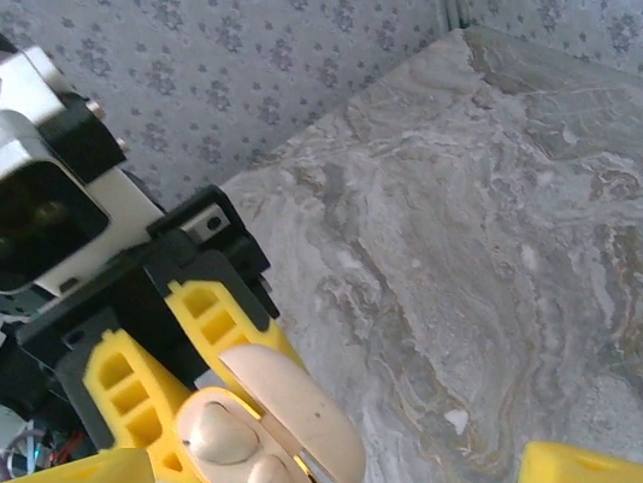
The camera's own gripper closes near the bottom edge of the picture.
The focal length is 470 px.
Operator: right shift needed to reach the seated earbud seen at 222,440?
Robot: No.
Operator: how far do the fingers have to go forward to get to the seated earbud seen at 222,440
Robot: Approx. 2.6 cm.
